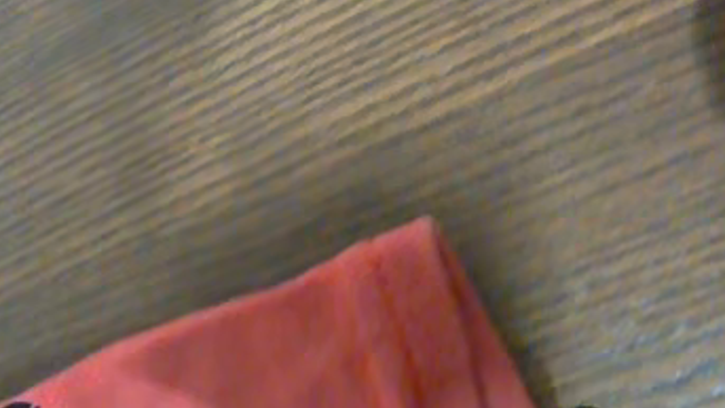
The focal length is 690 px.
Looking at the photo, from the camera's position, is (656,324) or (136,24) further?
(136,24)

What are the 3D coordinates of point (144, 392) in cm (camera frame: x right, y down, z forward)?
(-3.7, 3.2, 11.4)

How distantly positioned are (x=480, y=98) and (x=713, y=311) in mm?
48

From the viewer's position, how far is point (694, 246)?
0.109m

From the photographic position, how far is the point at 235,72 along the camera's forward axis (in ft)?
0.405

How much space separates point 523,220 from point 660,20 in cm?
4.0

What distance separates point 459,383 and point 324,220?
0.111 ft

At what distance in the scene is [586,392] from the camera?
4.19 inches

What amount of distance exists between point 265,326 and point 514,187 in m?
0.047

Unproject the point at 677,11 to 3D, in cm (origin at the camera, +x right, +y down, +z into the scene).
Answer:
(5.1, -3.1, 11.6)

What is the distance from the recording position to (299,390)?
0.111m

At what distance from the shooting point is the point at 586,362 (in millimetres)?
107

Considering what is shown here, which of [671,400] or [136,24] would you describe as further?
[136,24]

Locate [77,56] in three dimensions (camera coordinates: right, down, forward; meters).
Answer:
(-0.056, -0.029, 0.129)

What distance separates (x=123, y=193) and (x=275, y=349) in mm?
40

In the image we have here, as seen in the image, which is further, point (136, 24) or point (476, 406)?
point (136, 24)

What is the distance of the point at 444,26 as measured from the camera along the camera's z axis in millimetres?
120

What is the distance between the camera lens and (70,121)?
4.96 inches

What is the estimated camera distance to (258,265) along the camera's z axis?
11.7 cm

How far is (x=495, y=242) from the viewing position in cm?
11.3

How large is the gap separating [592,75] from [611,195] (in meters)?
0.020
